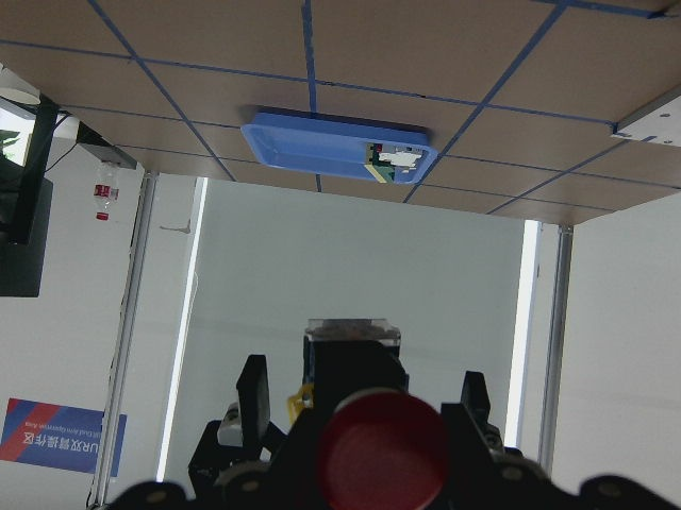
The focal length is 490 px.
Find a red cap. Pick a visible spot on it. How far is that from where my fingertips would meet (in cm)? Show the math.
Where the fingertips would meet: pixel (379, 433), depth ≈ 16.0 cm
Red cap: pixel (381, 461), depth ≈ 13.1 cm
Ahead = object depth - fingertip depth = 13.1 - 16.0 = -2.9 cm
Right of the fingertips ≈ -0.2 cm
Down from the fingertips ≈ -0.3 cm
Straight-line distance = sqrt(ahead^2 + right^2 + down^2) = sqrt((-2.9)^2 + (-0.2)^2 + (-0.3)^2) = 2.9 cm
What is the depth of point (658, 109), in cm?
60.6
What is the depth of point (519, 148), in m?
0.84
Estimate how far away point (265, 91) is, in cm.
73.4
